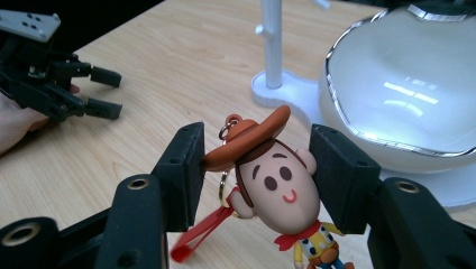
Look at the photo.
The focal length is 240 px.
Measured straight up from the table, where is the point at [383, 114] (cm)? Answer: 3.6 cm
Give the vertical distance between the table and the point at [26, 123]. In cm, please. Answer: 3.8 cm
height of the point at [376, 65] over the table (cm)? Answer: 5.5 cm
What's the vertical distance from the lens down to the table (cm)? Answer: 21.6 cm
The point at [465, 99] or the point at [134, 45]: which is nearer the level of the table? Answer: the point at [134, 45]
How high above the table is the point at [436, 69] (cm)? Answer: 5.9 cm
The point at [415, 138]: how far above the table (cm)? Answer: 2.6 cm
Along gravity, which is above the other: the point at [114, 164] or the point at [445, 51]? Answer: the point at [445, 51]
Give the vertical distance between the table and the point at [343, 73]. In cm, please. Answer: 6.6 cm
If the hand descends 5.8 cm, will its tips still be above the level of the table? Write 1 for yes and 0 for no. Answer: 1
